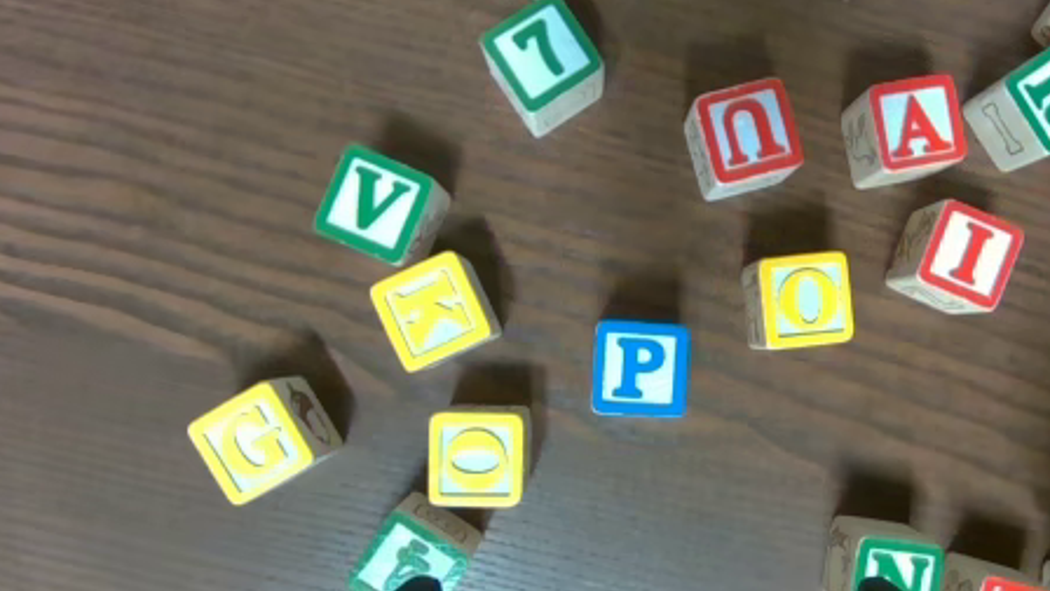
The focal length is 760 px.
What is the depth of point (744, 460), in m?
0.279
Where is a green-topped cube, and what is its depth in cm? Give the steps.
Location: (544, 59)
Edge pixels: (505, 91), (587, 36)
Span in pixels = √((587 − 505)² + (91 − 36)²) = 99 px
Real span ≈ 3.1 cm
Distance from the camera = focal length × real span / span in pixels = 760 × 3.1 / 99 = 23.8 cm
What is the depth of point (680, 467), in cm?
27.8
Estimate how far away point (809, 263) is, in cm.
24.9
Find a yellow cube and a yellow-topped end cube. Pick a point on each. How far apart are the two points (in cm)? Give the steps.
Yellow cube: pixel (263, 435), depth ≈ 23.9 cm
Yellow-topped end cube: pixel (476, 453), depth ≈ 24.3 cm
Difference in the image plane ≈ 6.7 cm
Depth difference = 24.3 − 23.9 = 0.4 cm
Total distance = √(difference in the image plane² + depth difference²) = √(6.7² + 0.4²) = 6.7 cm
